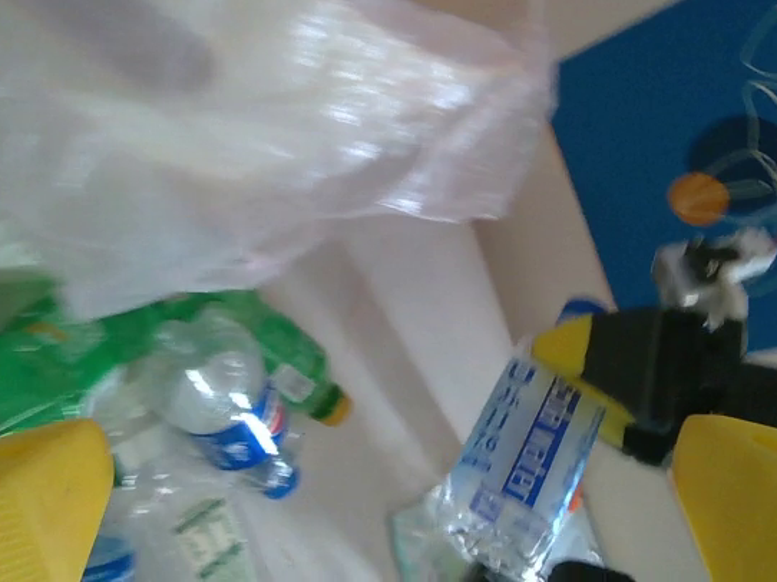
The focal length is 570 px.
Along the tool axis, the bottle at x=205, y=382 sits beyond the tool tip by 6.3 inches.
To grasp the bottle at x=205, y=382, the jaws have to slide left.
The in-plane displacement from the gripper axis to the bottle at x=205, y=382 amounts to 3.7 inches to the left and 4.7 inches down.
